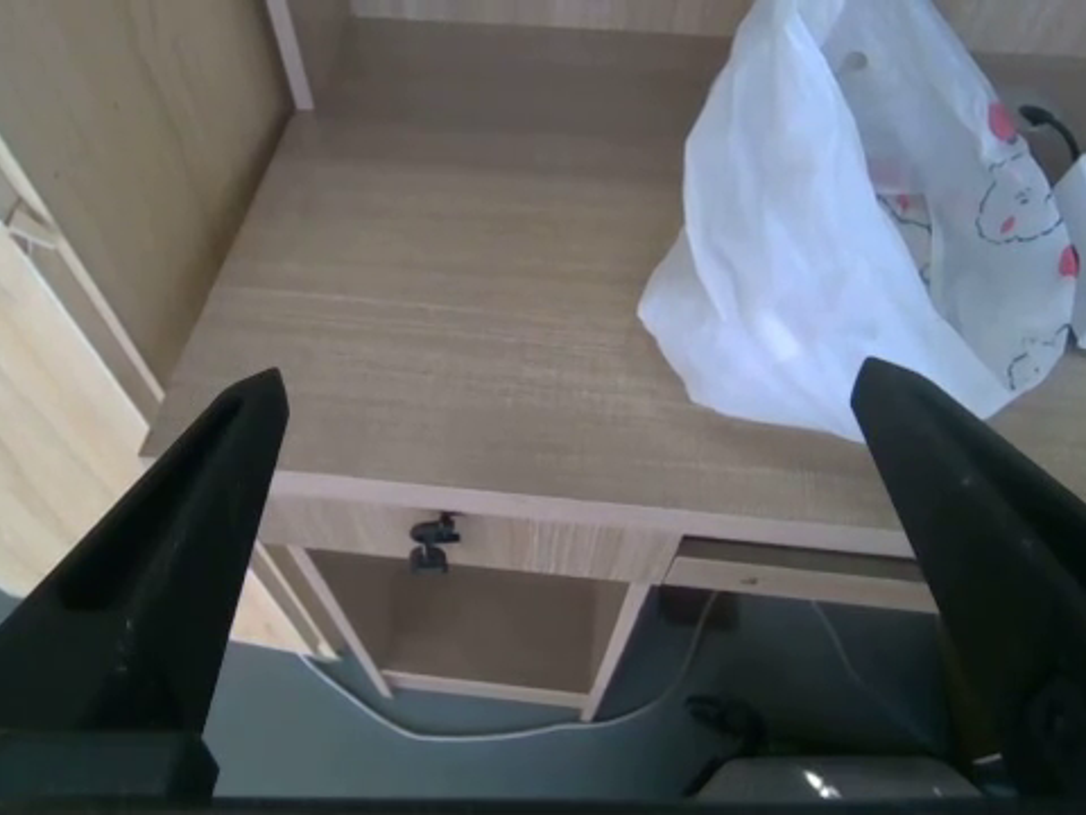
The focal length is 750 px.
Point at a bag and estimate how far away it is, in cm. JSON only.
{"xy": [872, 245], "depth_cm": 35.8}
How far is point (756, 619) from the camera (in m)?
1.067
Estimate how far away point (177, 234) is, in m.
0.483
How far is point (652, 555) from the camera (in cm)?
48.2
